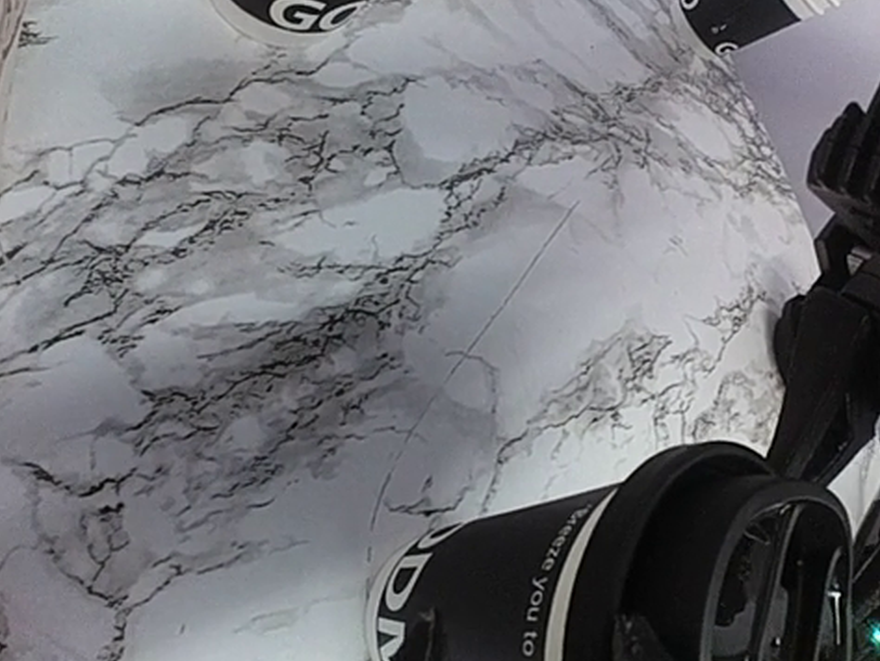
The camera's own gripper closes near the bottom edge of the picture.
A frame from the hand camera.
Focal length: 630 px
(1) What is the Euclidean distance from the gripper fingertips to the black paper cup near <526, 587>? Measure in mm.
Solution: Distance is 20 millimetres.
